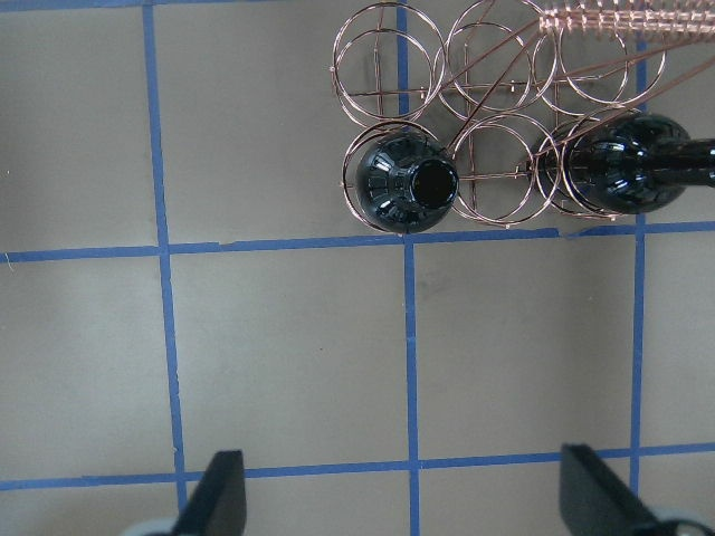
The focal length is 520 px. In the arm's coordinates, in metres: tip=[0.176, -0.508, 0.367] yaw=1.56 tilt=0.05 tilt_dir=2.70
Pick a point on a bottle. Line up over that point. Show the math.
Bottle: at (406, 175)
Where the gripper would land: (366, 307)
Error right in the image ~ 0.016 m
Error up in the image ~ 0.101 m
Image right, in the arm's axes = (cos(yaw), sin(yaw)) = (cos(1.56), sin(1.56)) = (0.011, 1.000)
Image up, in the arm's axes = (-sin(yaw), cos(yaw)) = (-1.000, 0.011)
Move = error right * image right + error up * image up = 0.016 * (0.011, 1.000) + 0.101 * (-1.000, 0.011) = (-0.101, 0.017) m
New position = tip + move = (0.176, -0.508) + (-0.101, 0.017) = (0.075, -0.491) m
Length of the move = sqrt((-0.101)**2 + 0.017**2) = 0.102 m
Lined up already (within 0.02 m)? 0.102 >= 0.02, so no
